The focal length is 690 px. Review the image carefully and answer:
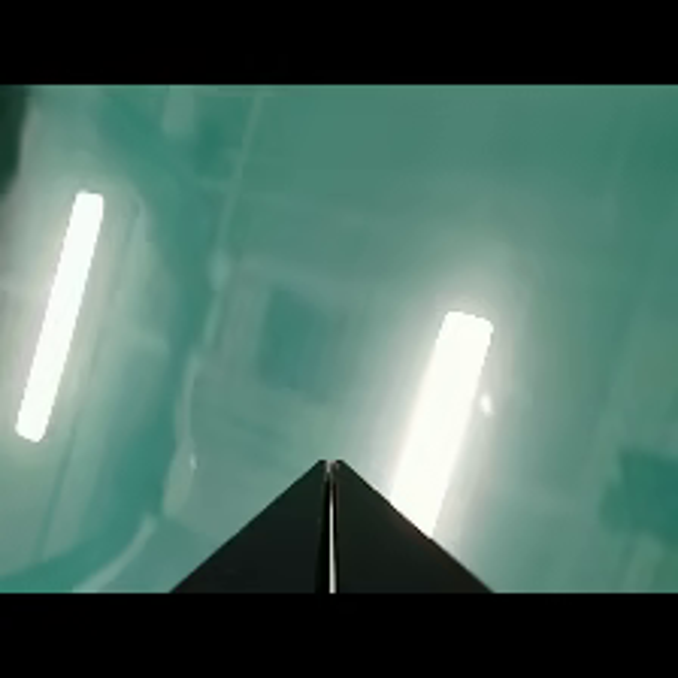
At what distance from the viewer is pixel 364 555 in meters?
0.119

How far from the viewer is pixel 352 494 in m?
0.146

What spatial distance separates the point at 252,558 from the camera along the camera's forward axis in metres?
0.114

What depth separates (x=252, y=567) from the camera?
11.1 cm

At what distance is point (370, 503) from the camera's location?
0.141 meters

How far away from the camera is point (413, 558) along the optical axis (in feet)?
0.383

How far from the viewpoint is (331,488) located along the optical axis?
0.489 ft

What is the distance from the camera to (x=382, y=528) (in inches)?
5.07

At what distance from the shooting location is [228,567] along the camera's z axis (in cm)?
11.1

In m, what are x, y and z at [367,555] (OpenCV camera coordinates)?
(0.013, 0.031, 0.119)
